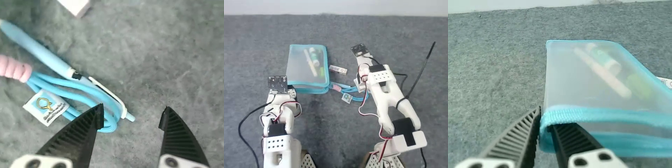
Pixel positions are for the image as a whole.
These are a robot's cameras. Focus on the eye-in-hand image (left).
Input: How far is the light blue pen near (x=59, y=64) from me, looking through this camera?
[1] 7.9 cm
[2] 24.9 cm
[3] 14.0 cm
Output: [3]
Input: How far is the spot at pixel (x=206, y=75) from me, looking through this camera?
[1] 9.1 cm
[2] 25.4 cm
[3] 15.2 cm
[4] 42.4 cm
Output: [3]
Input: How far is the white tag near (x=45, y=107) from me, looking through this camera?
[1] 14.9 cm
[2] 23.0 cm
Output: [1]
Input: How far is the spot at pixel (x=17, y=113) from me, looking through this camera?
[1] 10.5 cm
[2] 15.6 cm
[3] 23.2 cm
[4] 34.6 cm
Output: [2]
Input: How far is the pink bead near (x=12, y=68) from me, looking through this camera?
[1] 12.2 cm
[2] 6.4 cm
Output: [1]
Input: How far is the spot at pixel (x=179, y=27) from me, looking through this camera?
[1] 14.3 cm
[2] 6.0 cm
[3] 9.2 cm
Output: [1]
